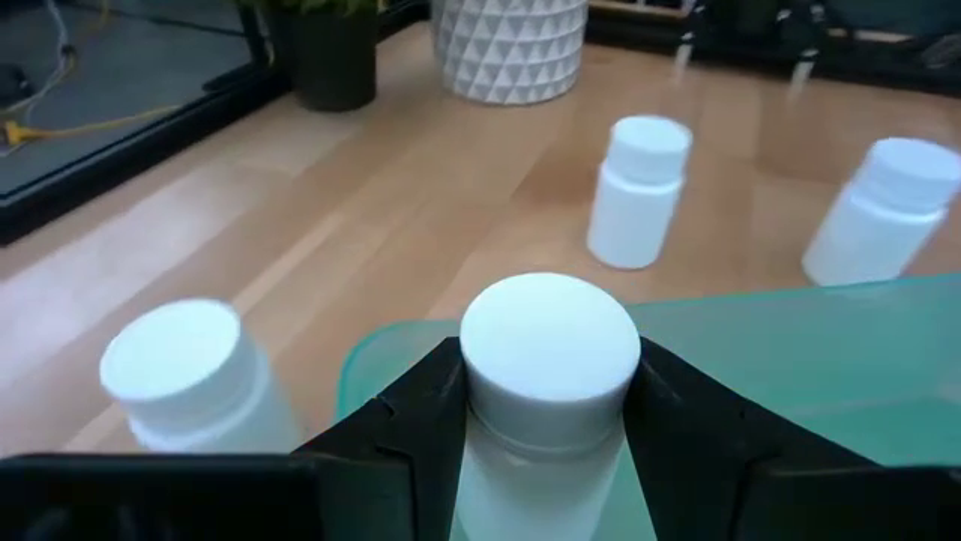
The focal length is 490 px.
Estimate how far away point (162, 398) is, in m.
0.121
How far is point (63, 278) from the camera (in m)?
0.246
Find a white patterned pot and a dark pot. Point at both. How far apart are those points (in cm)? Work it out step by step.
White patterned pot: pixel (508, 42), depth ≈ 36.6 cm
Dark pot: pixel (325, 38), depth ≈ 34.2 cm
Gap across the image ≈ 13.1 cm
Depth gap = 36.6 - 34.2 = 2.4 cm
Total distance = √(gap across the image² + depth gap²) = √(13.1² + 2.4²) = 13.3 cm
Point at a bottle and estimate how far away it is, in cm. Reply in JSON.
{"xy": [889, 211], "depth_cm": 21.0}
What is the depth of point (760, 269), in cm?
25.8
